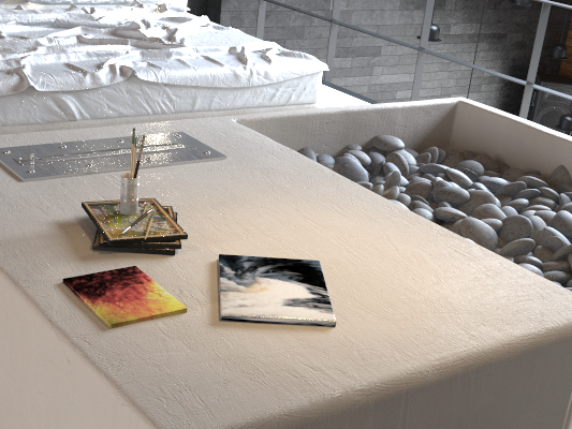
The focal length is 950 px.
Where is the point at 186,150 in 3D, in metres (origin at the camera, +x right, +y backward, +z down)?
(-0.34, -3.24, -0.21)

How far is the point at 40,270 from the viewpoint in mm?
2252

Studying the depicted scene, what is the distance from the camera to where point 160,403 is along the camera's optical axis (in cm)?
177

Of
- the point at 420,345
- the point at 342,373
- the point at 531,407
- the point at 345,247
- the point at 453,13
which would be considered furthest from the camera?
the point at 453,13

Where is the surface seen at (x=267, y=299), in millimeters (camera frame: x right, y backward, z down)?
(-42, -2202, 198)

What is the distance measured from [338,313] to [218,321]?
290mm

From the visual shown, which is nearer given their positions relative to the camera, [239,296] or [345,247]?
[239,296]

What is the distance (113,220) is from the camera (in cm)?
251

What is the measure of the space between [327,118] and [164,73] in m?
0.74

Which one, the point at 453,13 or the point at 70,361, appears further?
the point at 453,13

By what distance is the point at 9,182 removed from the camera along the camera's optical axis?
2.79m

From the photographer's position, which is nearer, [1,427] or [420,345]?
[420,345]

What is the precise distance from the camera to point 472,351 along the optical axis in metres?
2.10

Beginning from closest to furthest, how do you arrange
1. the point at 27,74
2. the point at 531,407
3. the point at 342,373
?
the point at 342,373 < the point at 531,407 < the point at 27,74

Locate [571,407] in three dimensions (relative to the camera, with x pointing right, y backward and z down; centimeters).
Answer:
(14, -46, 9)

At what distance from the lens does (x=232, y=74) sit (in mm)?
4324

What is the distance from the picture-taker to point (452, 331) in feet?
7.14

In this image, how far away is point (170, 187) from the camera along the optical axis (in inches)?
114

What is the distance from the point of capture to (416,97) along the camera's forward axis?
649 centimetres

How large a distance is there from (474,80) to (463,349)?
8.46m

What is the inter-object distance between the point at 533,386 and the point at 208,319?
0.79 m

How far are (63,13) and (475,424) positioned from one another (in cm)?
354

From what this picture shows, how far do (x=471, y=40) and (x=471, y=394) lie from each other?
832 centimetres
